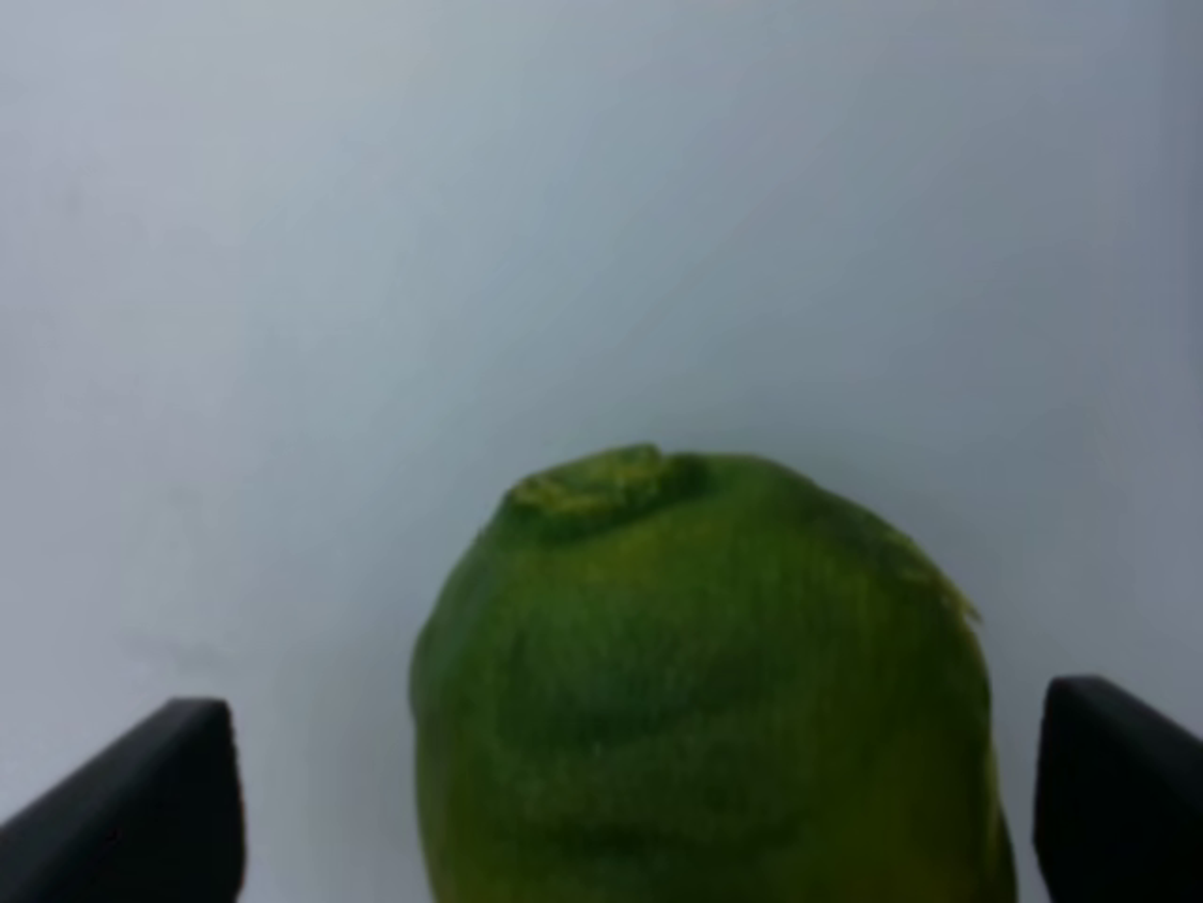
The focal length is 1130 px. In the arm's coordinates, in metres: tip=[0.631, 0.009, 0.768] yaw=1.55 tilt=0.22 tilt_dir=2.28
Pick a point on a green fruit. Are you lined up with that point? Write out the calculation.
Green fruit: pixel (700, 685)
Going straight down, the gripper lands at: (643, 751)
Gap right in the picture ≈ 0.005 m
Gap up in the picture ≈ 0.009 m
Picture right, in the arm's axes = (cos(yaw), sin(yaw)) = (cos(1.55), sin(1.55)) = (0.021, 1.000)
Picture up, in the arm's axes = (-sin(yaw), cos(yaw)) = (-1.000, 0.021)
Move = gap right × picture right + gap up × picture up = 0.005 × (0.021, 1.000) + 0.009 × (-1.000, 0.021) = (-0.009, 0.005) m
Goal = tip + move = (0.631, 0.009) + (-0.009, 0.005) = (0.622, 0.014) m
Distance to move = √((-0.009)² + 0.005²) = 0.010 m
Lined up (within 0.02 m)? 0.010 < 0.02, so yes
